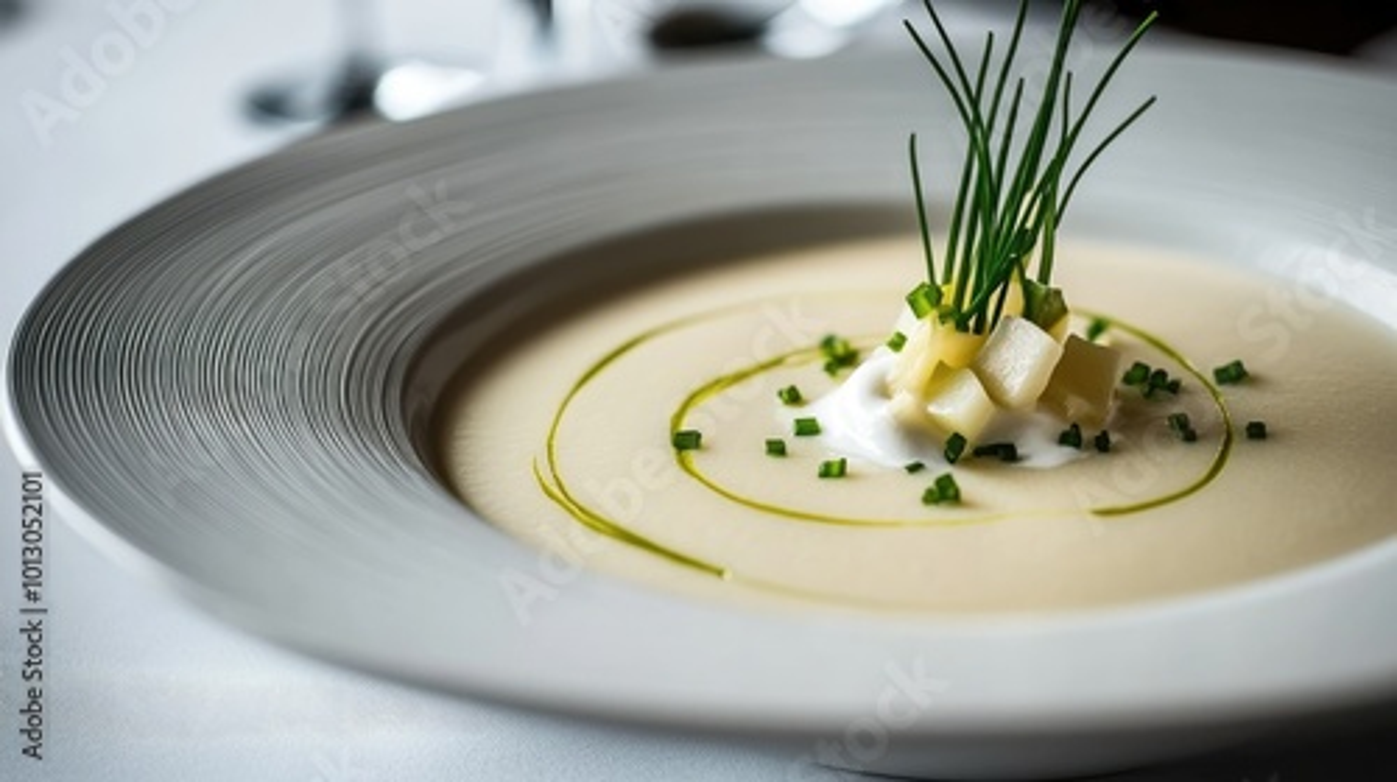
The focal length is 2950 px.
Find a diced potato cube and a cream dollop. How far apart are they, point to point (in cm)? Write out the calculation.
Diced potato cube: at (1018, 364), depth ≈ 45.8 cm
Cream dollop: at (906, 442), depth ≈ 45.8 cm
Offset in the image plane ≈ 2.1 cm
Depth offset = 45.8 − 45.8 = 0.0 cm
Distance = √(offset in the image plane² + depth offset²) = √(2.1² + 0.0²) = 2.1 cm
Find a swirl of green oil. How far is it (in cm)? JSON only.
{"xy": [786, 512], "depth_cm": 44.6}
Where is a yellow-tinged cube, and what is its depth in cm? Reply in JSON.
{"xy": [931, 356], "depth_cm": 46.3}
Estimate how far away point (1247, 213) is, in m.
0.536
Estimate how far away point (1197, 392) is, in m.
0.484
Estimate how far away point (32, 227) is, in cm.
60.4
